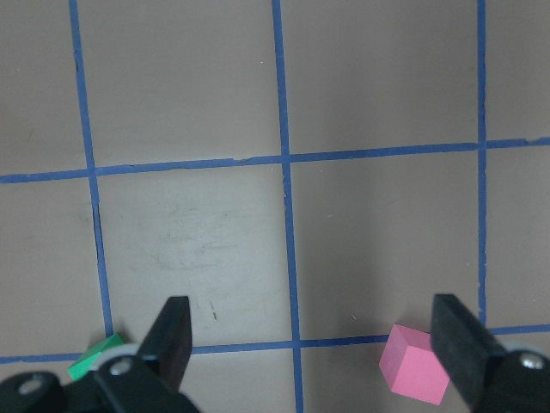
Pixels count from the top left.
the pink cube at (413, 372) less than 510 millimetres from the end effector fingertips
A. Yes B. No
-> A
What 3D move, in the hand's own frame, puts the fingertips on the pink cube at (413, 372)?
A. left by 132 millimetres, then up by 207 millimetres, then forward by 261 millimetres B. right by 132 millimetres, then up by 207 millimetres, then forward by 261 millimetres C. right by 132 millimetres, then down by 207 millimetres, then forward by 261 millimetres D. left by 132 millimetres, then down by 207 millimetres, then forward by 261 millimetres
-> C
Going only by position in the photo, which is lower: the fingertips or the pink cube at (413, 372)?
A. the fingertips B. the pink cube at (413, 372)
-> B
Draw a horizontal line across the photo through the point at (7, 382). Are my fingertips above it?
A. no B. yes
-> B
